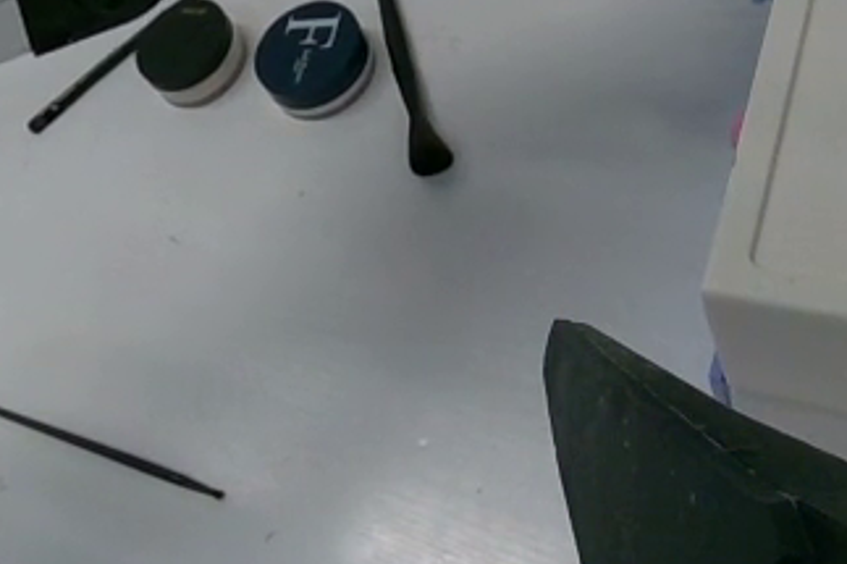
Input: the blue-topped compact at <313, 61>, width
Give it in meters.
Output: 0.063 m
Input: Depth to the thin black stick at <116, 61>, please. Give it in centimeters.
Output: 66.4 cm
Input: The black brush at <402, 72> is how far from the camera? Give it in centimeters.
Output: 55.2 cm
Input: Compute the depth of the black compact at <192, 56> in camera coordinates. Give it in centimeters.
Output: 60.7 cm
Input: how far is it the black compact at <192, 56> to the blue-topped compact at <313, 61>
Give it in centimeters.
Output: 8.6 cm
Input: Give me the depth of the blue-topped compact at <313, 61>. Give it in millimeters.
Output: 557 mm
